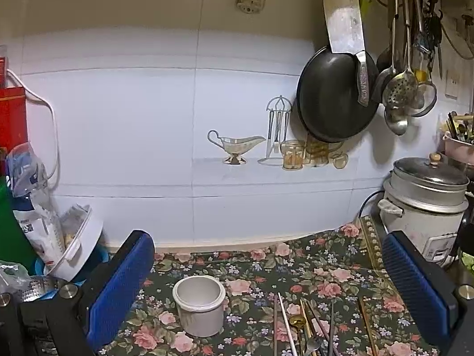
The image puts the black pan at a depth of 23.5 inches.
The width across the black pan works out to 5.8 inches.
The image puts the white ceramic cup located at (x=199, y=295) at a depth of 17.9 inches.
